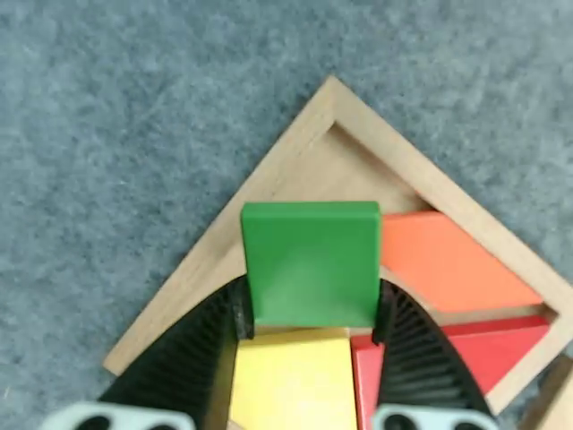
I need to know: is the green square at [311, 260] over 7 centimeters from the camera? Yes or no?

yes

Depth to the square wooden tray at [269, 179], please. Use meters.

about 0.125 meters

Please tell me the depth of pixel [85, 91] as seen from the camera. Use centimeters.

about 12.8 centimeters

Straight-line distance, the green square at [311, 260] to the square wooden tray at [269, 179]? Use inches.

about 1.3 inches

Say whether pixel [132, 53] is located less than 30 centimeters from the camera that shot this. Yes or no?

yes

